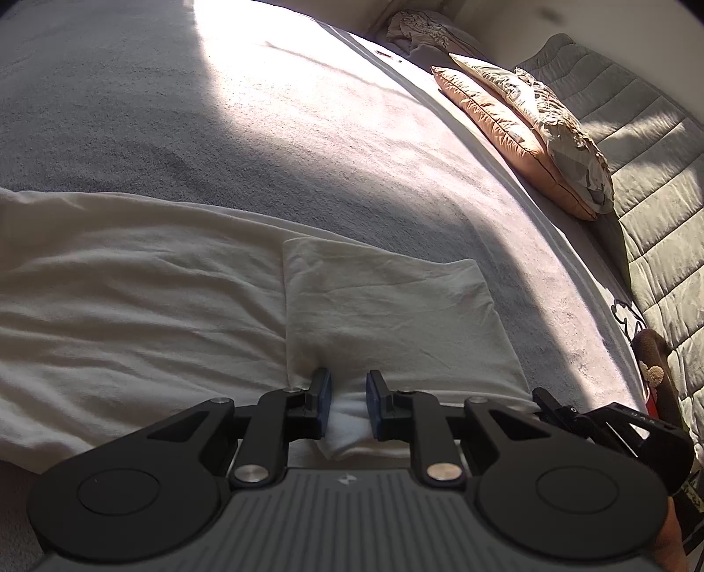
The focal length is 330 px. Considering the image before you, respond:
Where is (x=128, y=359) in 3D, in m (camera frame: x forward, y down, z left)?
(0.113, 0.026, 0.091)

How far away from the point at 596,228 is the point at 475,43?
52.54 inches

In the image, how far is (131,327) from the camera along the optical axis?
121 mm

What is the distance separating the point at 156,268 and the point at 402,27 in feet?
6.871

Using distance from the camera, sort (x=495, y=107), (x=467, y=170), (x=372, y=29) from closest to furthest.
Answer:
(x=467, y=170) → (x=495, y=107) → (x=372, y=29)

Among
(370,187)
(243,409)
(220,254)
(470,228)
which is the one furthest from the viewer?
(470,228)

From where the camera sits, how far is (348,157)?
0.304 meters

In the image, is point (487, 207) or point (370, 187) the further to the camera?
point (487, 207)

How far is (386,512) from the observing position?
0.165 feet

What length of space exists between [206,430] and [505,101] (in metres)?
1.024

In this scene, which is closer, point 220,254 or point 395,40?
point 220,254

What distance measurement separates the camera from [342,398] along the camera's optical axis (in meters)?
0.150

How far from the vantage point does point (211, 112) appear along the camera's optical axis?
24.3cm

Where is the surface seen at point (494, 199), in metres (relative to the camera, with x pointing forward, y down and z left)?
(0.451, -0.151, -0.227)

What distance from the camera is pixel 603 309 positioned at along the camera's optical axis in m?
0.474

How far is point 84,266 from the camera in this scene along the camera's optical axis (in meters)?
0.115

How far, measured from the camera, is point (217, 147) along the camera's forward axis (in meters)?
0.219

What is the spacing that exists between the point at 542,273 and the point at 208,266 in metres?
0.410

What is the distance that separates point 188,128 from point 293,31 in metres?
0.675

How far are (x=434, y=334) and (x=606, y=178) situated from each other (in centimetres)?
87.3

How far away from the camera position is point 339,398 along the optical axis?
0.491 feet

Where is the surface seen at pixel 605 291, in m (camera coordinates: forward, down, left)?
(0.564, -0.016, -0.582)
